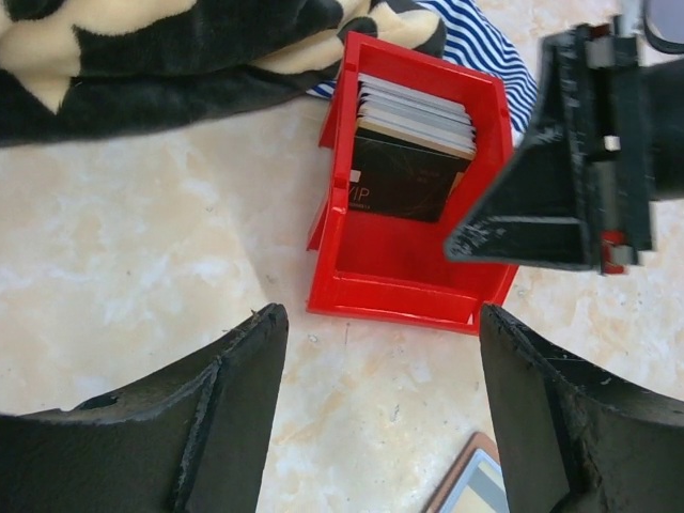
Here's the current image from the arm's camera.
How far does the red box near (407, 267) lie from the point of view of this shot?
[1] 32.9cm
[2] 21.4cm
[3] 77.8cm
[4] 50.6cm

[1] 32.9cm

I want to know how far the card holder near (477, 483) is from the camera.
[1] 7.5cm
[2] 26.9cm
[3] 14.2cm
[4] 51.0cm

[2] 26.9cm

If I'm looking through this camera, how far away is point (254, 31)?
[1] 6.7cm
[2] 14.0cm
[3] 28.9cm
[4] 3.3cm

[3] 28.9cm

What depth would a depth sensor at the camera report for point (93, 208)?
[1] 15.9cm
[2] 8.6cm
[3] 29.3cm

[3] 29.3cm

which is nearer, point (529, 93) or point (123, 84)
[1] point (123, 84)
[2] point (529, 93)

[1] point (123, 84)

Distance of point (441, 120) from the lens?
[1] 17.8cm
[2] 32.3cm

[2] 32.3cm

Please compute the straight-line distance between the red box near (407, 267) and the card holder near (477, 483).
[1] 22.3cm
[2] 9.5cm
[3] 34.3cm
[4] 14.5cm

[4] 14.5cm

